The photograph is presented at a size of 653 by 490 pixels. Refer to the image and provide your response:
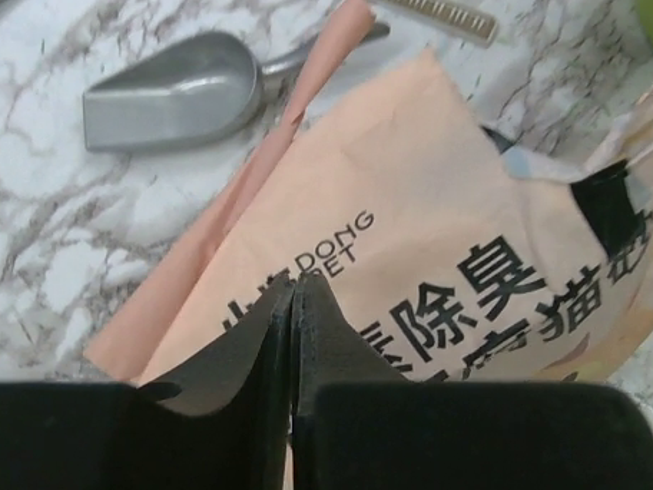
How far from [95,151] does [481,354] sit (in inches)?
12.95

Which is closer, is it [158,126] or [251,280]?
[251,280]

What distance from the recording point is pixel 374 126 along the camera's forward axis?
204 mm

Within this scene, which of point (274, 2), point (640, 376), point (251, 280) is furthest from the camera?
point (274, 2)

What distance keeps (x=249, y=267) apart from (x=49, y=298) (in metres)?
0.289

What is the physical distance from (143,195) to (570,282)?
32.4 cm

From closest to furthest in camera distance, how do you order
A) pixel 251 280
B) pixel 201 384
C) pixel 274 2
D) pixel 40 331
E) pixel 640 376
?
pixel 201 384 < pixel 251 280 < pixel 640 376 < pixel 40 331 < pixel 274 2

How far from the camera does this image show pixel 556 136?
379 millimetres

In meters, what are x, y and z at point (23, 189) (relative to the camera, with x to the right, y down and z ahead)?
(-0.241, -0.044, 0.441)

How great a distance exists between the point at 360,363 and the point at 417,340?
0.352 feet

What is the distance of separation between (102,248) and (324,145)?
10.71 inches

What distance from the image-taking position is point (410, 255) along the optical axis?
191mm

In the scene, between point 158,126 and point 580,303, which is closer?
point 580,303

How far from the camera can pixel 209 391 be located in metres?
0.074

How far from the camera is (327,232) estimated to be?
0.196 m

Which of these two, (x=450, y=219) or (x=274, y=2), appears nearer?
(x=450, y=219)

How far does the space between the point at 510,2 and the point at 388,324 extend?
321mm

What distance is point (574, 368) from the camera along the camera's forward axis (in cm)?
22.5

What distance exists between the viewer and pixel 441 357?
18.9 centimetres

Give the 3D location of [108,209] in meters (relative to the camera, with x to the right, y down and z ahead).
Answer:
(-0.166, -0.027, 0.424)

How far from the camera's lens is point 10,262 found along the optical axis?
428 millimetres

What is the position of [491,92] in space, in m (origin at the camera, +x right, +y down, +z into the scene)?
(0.118, -0.108, 0.394)

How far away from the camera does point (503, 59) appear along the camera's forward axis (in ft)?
1.305
